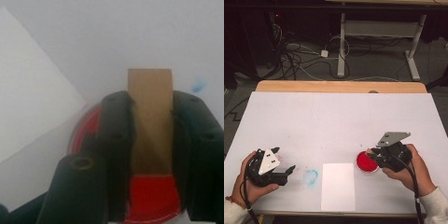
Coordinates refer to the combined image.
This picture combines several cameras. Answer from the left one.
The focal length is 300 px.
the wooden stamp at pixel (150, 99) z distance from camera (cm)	10
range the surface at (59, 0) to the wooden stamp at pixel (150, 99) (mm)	158
